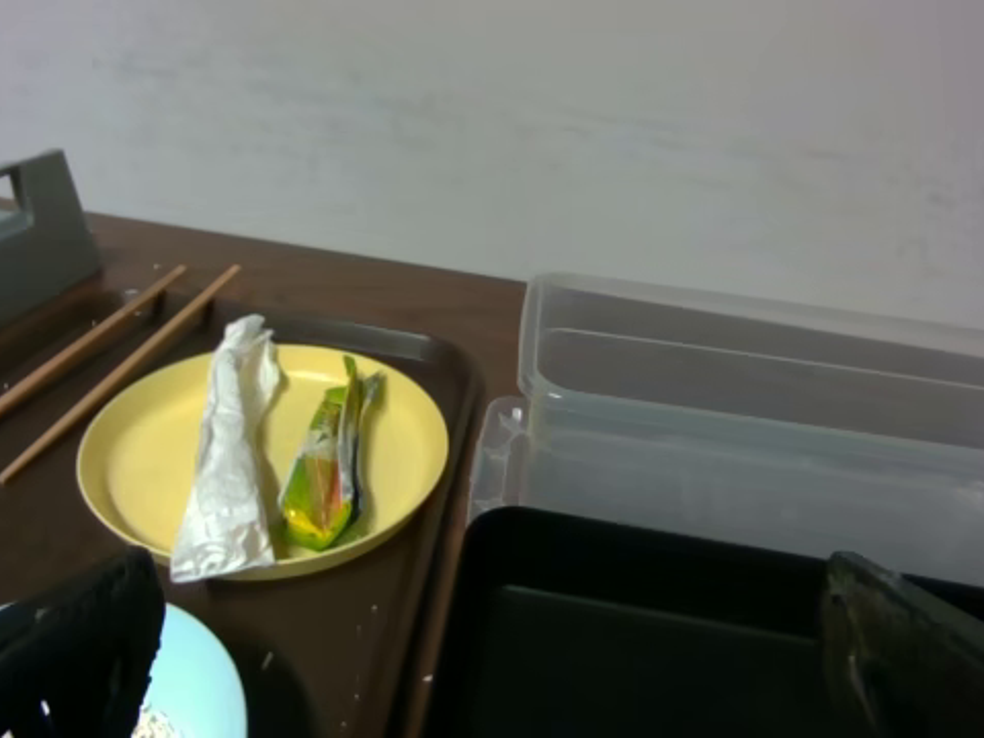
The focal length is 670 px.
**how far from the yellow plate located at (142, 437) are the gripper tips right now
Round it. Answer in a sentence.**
The gap between the jaw tips and the yellow plate located at (142, 437) is about 13 inches.

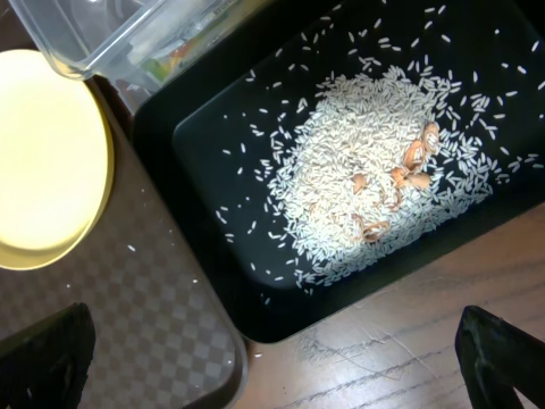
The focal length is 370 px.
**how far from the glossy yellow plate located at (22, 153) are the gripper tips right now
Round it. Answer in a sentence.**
The gap between the jaw tips and the glossy yellow plate located at (22, 153) is about 13 inches.

